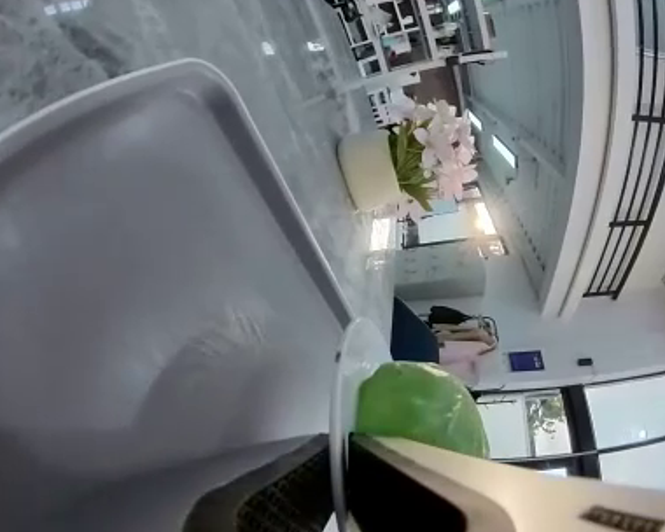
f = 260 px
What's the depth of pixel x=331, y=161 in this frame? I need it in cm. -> 37.2 centimetres
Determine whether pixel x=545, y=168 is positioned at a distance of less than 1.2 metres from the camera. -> No
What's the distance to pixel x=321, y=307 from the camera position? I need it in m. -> 0.236 metres
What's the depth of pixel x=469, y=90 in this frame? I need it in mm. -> 5422 millimetres
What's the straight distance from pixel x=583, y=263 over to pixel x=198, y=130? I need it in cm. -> 382.3 centimetres
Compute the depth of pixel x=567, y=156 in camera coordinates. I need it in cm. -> 211.5 centimetres
